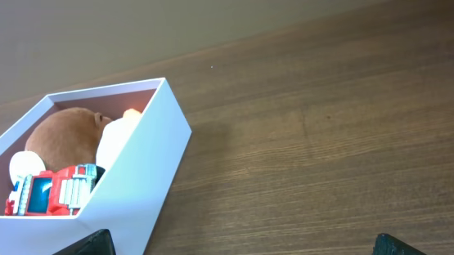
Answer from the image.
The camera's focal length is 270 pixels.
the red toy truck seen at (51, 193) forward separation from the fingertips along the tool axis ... 11.6 cm
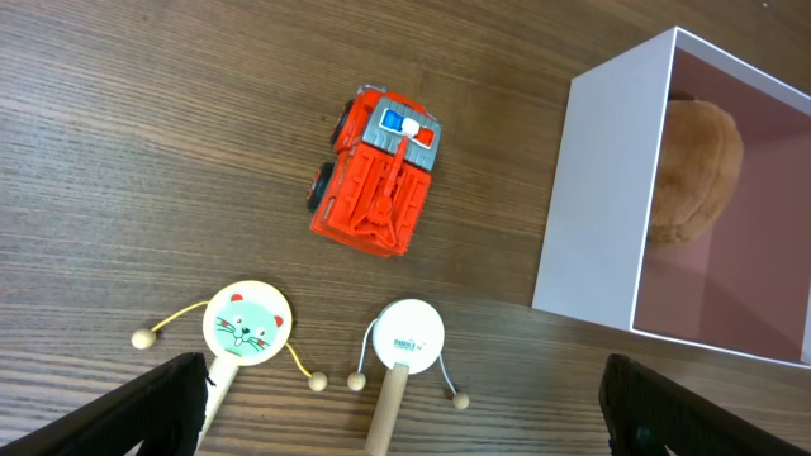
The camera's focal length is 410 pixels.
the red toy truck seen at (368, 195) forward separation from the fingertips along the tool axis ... 12.5 cm
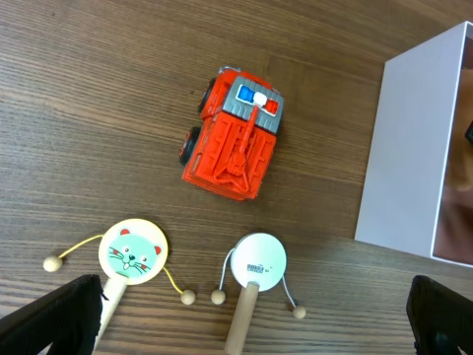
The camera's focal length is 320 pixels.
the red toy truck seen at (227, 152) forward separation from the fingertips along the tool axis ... 12.5 cm
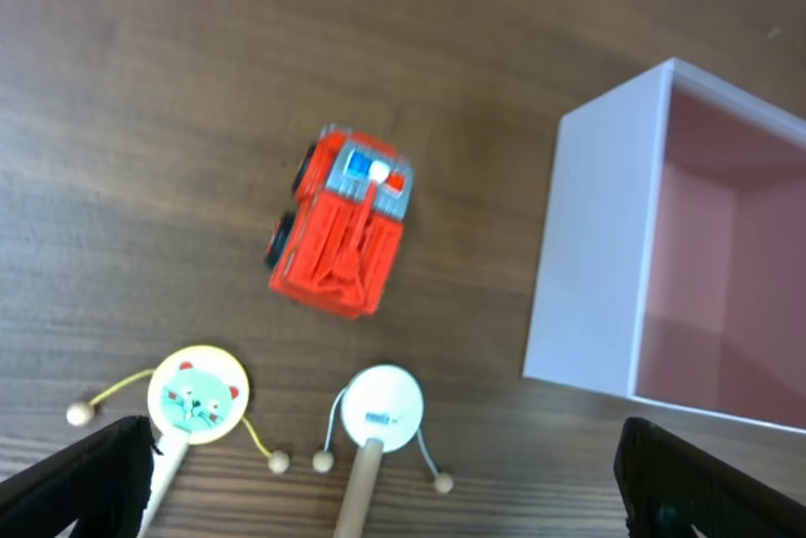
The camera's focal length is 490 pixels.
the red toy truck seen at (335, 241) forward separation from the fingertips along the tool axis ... 13.5 cm
